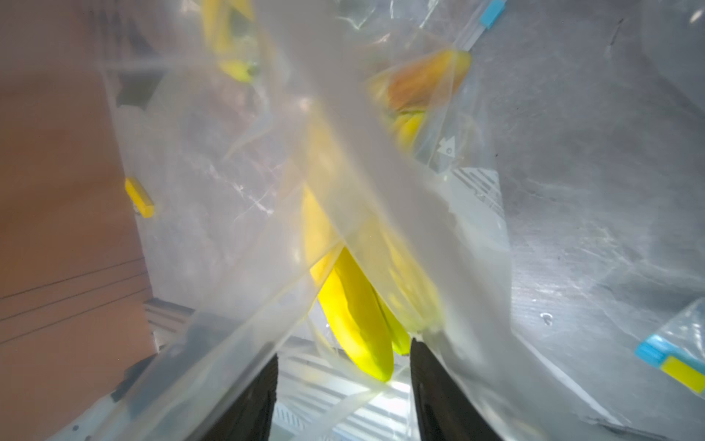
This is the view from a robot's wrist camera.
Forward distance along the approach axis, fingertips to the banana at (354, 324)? 5.2 centimeters
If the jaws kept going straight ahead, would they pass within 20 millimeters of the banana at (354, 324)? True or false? false
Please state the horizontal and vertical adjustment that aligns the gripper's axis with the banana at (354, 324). right by 0.5 centimeters, down by 4.3 centimeters
